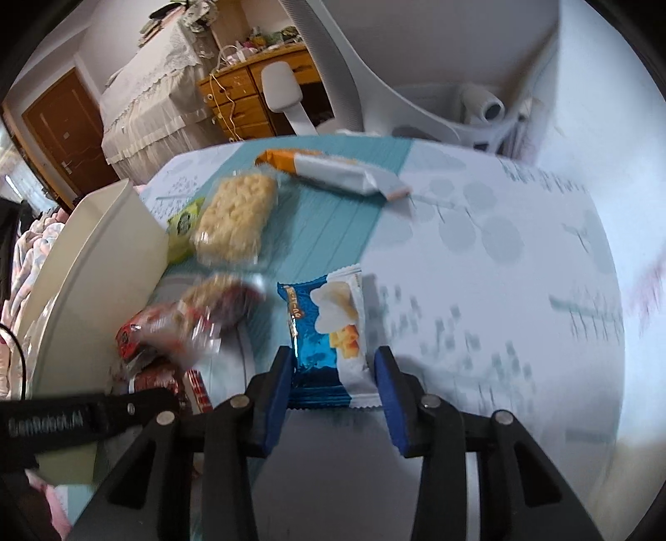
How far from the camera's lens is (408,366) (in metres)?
0.13

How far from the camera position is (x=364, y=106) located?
311mm

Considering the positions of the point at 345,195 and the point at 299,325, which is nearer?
the point at 299,325

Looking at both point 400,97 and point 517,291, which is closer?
point 517,291

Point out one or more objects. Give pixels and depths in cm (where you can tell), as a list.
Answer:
- teal patterned tablecloth [478,249]: 15.4 cm
- box wall [96,258]
- white chair [374,83]: 25.9 cm

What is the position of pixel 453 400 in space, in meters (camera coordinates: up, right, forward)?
(-0.060, 0.063, 0.115)

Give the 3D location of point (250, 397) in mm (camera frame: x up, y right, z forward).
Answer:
(-38, -29, 78)

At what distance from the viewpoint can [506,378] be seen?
0.366ft

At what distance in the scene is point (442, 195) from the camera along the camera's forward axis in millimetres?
183

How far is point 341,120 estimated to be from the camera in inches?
14.17

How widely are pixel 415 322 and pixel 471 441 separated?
85mm

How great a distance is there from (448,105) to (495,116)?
0.09 meters

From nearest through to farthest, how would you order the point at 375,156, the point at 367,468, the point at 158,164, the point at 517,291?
the point at 367,468
the point at 517,291
the point at 375,156
the point at 158,164

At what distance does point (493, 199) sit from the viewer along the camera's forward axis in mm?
172

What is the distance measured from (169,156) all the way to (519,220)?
1.78 m

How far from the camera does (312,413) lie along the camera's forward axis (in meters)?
0.13

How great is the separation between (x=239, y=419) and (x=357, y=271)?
0.10m

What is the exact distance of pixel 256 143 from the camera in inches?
11.71
